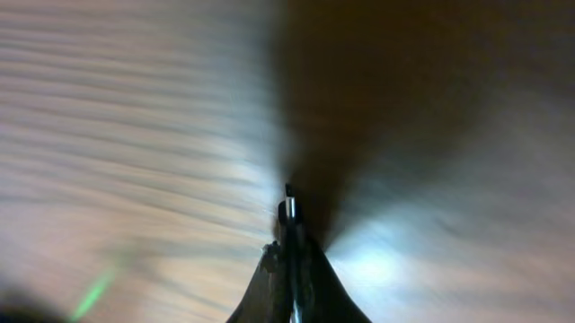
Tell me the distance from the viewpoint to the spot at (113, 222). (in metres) Somewhere near 0.116 metres.
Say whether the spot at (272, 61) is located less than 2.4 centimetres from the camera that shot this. no
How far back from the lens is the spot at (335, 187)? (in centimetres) The depth is 7.6 centimetres.
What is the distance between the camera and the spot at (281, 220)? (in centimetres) Somewhere near 8.8 centimetres.
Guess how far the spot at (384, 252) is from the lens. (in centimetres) Its depth is about 8.6 centimetres.
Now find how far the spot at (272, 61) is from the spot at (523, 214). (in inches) ~2.6 inches
